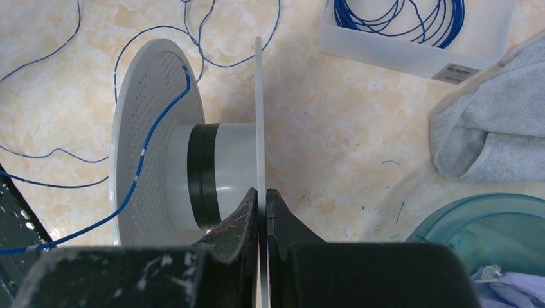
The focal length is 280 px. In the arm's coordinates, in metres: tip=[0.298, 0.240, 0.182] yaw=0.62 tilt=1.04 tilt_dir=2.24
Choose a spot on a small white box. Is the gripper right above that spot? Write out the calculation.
Small white box: pixel (449, 64)
Spot straight below the gripper: (280, 198)
Error right in the picture ≈ 0.170 m
Error up in the picture ≈ 0.130 m
Picture right, in the arm's axes = (cos(yaw), sin(yaw)) = (cos(0.62), sin(0.62)) = (0.814, 0.581)
Picture up, in the arm's axes = (-sin(yaw), cos(yaw)) = (-0.581, 0.814)
Move = error right × picture right + error up × picture up = 0.170 × (0.814, 0.581) + 0.130 × (-0.581, 0.814) = (0.063, 0.205) m
Target = tip + move = (0.298, 0.240) + (0.063, 0.205) = (0.361, 0.445) m
Length of the move = √(0.063² + 0.205²) = 0.214 m
Lined up (within 0.02 m)? 0.214 ≥ 0.02, so no
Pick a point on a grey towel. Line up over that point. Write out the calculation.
Grey towel: pixel (487, 131)
Spot straight below the gripper: (280, 198)
Error right in the picture ≈ 0.214 m
Error up in the picture ≈ 0.067 m
Picture right, in the arm's axes = (cos(yaw), sin(yaw)) = (cos(0.62), sin(0.62)) = (0.814, 0.581)
Picture up, in the arm's axes = (-sin(yaw), cos(yaw)) = (-0.581, 0.814)
Move = error right × picture right + error up × picture up = 0.214 × (0.814, 0.581) + 0.067 × (-0.581, 0.814) = (0.135, 0.179) m
Target = tip + move = (0.298, 0.240) + (0.135, 0.179) = (0.433, 0.419) m
Length of the move = √(0.135² + 0.179²) = 0.224 m
Lined up to begin with (within 0.02 m)? 0.224 ≥ 0.02, so no
